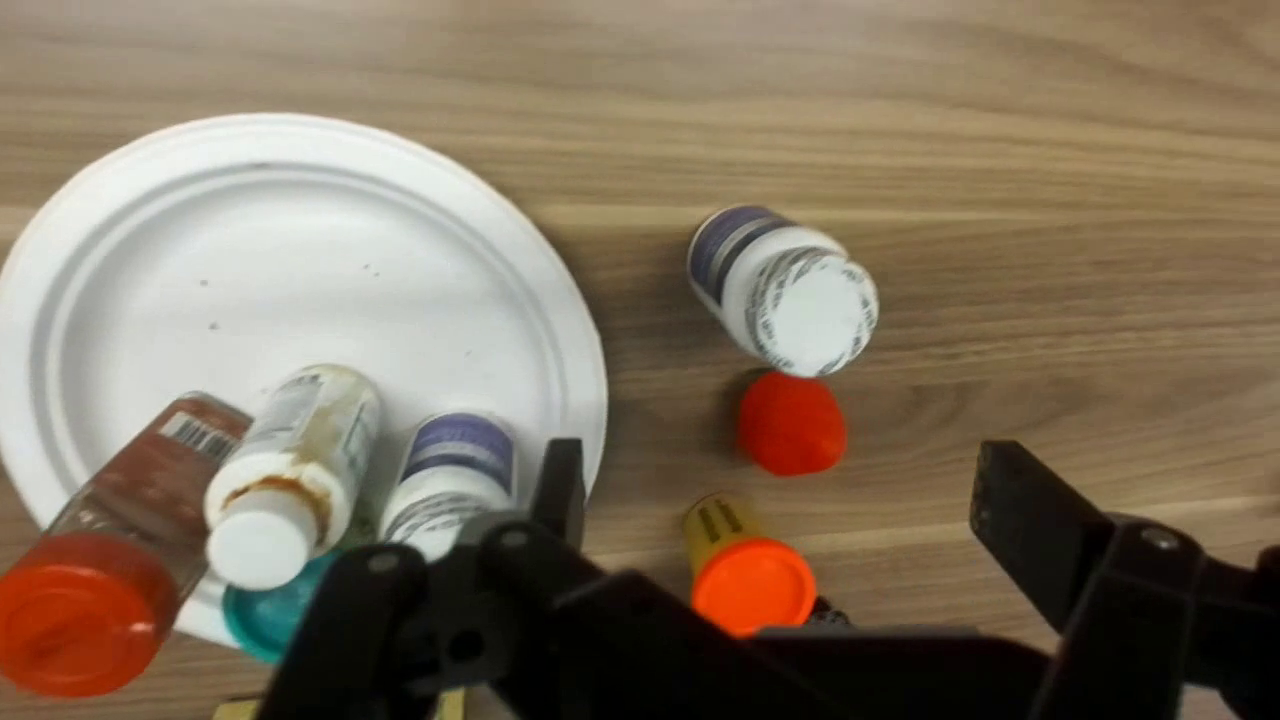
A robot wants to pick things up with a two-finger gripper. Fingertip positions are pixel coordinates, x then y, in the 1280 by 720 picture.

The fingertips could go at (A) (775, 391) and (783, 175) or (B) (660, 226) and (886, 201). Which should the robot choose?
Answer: A

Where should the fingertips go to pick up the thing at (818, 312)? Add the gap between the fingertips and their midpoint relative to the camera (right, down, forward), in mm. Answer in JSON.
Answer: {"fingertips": [[716, 365], [844, 208]], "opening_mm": 69, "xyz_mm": [47, -26, 253]}

